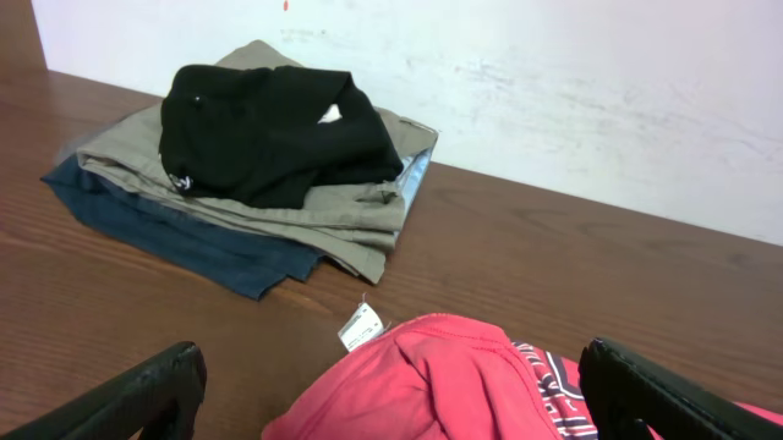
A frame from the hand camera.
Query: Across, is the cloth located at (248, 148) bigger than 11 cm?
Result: yes
